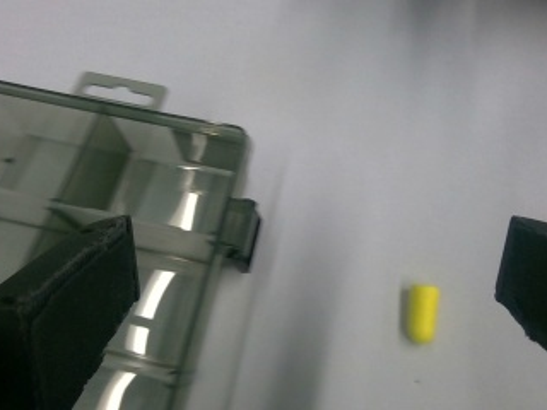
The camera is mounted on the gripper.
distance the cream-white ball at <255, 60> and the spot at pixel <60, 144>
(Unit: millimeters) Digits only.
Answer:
not in view
